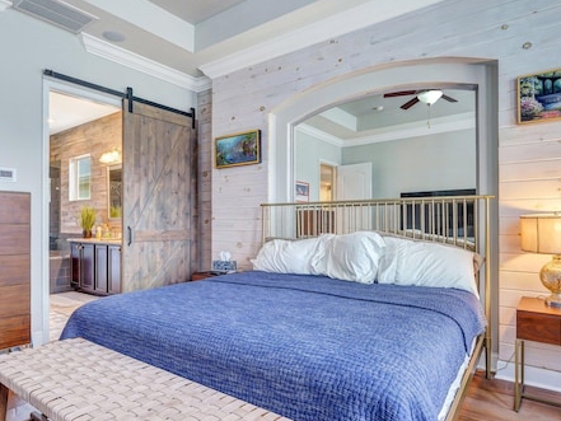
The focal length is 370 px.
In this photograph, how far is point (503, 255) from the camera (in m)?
2.65

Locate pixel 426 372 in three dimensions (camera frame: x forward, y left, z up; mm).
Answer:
(1210, -482, -535)

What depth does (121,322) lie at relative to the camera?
172 centimetres

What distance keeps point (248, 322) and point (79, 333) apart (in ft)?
3.19

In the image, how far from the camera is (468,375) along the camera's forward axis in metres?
2.03

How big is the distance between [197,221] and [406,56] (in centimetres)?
307

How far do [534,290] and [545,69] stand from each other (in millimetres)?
1484

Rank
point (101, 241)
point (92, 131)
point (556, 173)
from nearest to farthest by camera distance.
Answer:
point (556, 173) → point (101, 241) → point (92, 131)

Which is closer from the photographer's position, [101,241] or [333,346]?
[333,346]

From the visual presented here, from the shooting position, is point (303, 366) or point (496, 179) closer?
point (303, 366)

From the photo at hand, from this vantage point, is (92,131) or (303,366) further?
(92,131)

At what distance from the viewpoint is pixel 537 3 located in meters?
2.56

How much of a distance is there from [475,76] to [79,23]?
11.2 ft

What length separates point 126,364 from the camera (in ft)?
4.84

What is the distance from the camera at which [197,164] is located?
480cm

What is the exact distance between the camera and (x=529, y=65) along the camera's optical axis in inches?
101

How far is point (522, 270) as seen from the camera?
8.48 ft

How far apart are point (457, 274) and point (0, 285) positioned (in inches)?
130

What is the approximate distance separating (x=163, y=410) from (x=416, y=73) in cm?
306

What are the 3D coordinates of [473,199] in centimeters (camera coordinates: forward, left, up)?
(278, -144, 8)

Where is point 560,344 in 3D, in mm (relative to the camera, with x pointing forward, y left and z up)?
(2046, -1545, -741)

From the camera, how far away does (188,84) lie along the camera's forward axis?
4.71 m

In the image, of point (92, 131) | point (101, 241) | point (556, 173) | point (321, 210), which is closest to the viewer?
point (556, 173)
